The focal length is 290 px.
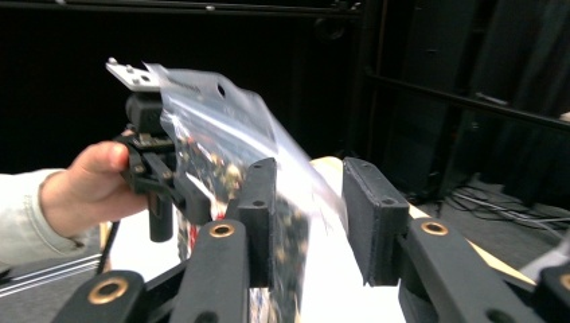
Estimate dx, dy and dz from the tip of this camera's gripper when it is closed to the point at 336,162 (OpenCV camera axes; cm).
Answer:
(13.8, -0.4, 70.9)

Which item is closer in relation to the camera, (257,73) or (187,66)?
(187,66)

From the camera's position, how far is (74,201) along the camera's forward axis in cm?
28.1

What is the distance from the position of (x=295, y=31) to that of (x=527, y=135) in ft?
5.233

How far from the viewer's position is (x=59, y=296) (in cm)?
118.1

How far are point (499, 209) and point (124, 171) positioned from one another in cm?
219.4

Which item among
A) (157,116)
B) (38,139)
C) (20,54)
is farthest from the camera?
(38,139)

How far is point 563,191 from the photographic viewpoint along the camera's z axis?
5.800 feet

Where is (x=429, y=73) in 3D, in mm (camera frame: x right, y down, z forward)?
(768, -466, 1541)

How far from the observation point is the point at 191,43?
1174 mm

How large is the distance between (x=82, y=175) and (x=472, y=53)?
1734 mm

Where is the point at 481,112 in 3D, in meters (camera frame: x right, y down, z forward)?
(0.745, -0.185, 1.094)

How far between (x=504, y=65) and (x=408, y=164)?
0.755m

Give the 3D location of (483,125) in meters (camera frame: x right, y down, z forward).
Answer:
(1.196, -0.214, 1.746)

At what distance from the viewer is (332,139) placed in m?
1.848

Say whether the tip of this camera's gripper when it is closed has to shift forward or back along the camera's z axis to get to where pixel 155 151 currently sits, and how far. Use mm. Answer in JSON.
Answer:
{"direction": "forward", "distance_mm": 143}

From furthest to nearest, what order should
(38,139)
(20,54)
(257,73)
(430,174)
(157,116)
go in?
(430,174), (257,73), (38,139), (20,54), (157,116)

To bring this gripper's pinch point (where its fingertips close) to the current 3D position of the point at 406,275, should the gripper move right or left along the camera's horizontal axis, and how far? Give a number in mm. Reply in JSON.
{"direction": "right", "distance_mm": 22}

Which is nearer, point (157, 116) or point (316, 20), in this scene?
point (157, 116)

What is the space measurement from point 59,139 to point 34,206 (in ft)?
3.242

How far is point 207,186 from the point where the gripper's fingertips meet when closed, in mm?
102

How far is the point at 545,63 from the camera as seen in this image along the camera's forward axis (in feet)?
5.590

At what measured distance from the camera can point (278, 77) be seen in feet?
4.797

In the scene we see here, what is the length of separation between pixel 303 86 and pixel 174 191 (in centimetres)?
143.5

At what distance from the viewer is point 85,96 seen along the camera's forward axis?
3.460 feet

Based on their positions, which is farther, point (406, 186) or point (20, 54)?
point (406, 186)

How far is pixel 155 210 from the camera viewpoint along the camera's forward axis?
0.291m
